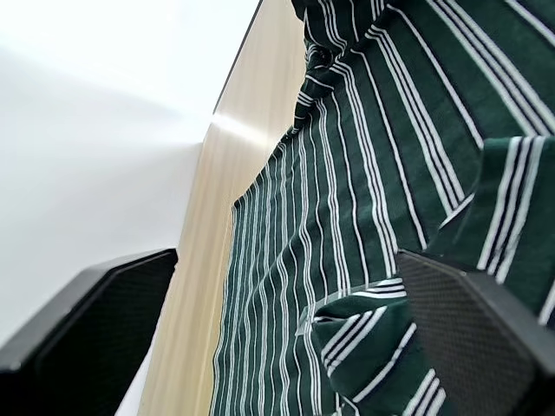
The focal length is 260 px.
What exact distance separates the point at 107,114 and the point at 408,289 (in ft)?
2.95

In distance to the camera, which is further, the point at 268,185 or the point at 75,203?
the point at 75,203

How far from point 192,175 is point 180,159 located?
0.06 metres

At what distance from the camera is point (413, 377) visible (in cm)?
10.4

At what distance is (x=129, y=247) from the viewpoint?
26.86 inches

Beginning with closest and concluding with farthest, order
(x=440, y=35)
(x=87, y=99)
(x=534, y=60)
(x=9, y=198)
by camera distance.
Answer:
(x=534, y=60), (x=440, y=35), (x=9, y=198), (x=87, y=99)

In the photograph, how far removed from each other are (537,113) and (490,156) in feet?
0.08

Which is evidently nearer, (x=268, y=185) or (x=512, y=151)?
(x=512, y=151)

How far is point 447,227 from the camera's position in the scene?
112 millimetres

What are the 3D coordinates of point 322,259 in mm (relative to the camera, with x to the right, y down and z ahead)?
(29, 23, 183)

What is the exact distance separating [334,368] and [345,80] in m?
0.21

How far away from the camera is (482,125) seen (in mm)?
112

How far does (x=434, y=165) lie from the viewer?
128mm

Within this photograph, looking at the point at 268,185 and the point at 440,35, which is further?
the point at 268,185

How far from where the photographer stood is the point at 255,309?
10.10 inches

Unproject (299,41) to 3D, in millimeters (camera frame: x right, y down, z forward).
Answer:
(24, -242, 342)

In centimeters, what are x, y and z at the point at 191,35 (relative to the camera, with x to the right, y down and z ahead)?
(-24.4, -51.9, 71.1)

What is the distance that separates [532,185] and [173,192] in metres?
0.81

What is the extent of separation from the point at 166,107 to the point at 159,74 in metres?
0.09

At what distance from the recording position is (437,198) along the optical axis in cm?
12.2

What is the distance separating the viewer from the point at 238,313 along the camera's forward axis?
288 mm

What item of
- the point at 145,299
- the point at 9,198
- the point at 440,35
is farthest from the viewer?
the point at 9,198

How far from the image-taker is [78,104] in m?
0.70
